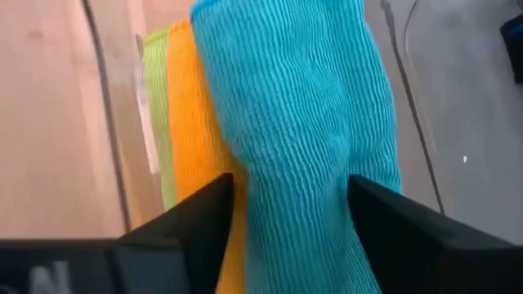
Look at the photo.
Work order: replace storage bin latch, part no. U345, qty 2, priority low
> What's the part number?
The part number is U345.
> the move, not forward, that aims the claw at the teal towel at <285, 114>? Tell me briefly.
0.3 cm left and 3.5 cm up, roughly.
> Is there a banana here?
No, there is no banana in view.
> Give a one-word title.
Cloths
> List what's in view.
Folded cloths, dark gripper fingers, pale surface
